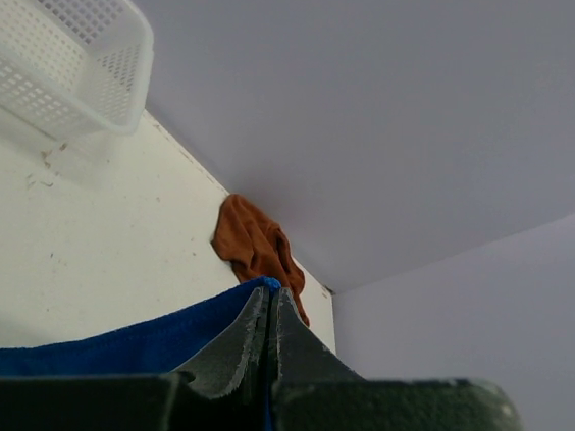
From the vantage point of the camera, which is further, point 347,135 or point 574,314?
point 574,314

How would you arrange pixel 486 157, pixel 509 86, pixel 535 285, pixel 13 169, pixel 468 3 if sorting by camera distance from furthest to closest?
pixel 535 285 > pixel 486 157 > pixel 509 86 > pixel 468 3 > pixel 13 169

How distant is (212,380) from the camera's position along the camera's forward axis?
6.9cm

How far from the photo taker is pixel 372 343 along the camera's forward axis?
1.032 m

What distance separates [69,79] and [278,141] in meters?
0.361

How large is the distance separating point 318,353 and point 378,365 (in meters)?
0.995

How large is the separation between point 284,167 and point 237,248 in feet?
0.639

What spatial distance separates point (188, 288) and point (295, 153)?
13.44 inches

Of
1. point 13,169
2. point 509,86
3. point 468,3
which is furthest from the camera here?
point 509,86

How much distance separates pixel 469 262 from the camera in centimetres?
101.8

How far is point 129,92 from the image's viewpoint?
1.754 ft

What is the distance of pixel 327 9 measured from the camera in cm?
60.1

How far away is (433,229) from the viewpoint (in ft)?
3.182

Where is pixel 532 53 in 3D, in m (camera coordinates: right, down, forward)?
(0.404, -0.267, 0.647)

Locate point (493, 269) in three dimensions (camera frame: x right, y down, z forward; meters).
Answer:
(0.515, 0.135, 0.971)

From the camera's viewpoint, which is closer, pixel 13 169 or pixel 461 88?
pixel 13 169

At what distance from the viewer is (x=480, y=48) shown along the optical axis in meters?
0.641

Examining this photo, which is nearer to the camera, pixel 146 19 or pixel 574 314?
pixel 146 19

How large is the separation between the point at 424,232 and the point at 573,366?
40.8 cm

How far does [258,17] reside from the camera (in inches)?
24.04

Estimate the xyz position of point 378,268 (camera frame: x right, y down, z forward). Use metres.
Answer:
(0.251, 0.146, 1.087)

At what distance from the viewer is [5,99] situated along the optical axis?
450 millimetres

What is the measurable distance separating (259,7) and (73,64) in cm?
28.6
